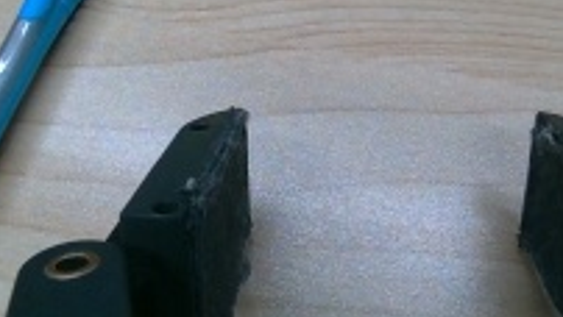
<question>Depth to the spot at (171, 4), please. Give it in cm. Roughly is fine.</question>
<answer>14 cm</answer>
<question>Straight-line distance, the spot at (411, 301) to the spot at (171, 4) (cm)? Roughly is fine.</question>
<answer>8 cm</answer>
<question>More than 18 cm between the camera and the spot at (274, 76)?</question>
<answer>no</answer>
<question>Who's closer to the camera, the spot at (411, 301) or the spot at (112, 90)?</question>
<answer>the spot at (411, 301)</answer>
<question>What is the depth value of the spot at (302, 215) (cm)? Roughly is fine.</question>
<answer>11 cm</answer>
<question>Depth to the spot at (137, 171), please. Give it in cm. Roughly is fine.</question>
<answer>12 cm</answer>
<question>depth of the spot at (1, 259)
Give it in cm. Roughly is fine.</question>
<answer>11 cm</answer>
